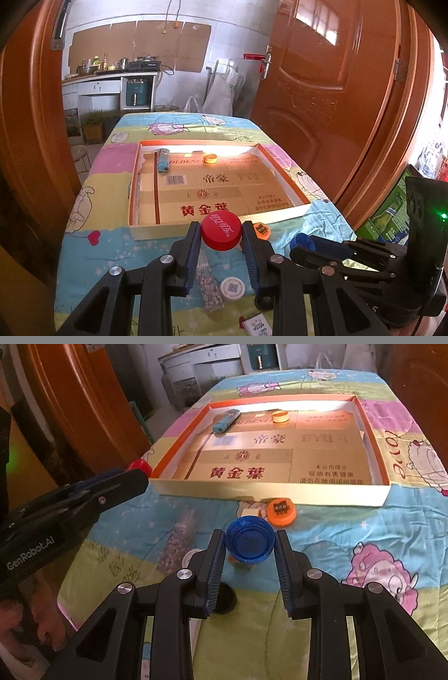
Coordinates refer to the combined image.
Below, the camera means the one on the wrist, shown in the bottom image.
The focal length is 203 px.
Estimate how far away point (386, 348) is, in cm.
101.7
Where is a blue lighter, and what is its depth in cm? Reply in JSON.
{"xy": [224, 421], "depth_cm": 36.0}
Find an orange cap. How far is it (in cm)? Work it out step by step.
Position in the image: (281, 510)
Endpoints: (266, 514), (296, 510)
Size in pixels = sqrt((296 - 266)^2 + (514 - 510)^2) = 30 px
Physical size: about 3.1 cm
Distance = focal length * physical size / size in pixels = 203 * 3.1 / 30 = 21.0 cm
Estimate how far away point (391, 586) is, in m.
0.130
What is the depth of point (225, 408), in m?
0.403
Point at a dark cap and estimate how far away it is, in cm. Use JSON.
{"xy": [226, 599], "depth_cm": 15.1}
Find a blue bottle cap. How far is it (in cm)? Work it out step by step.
Position in the image: (250, 544)
Endpoints: (232, 557), (267, 522)
Size in pixels = sqrt((267 - 232)^2 + (557 - 522)^2) = 49 px
Physical size: about 3.1 cm
Distance = focal length * physical size / size in pixels = 203 * 3.1 / 49 = 12.8 cm
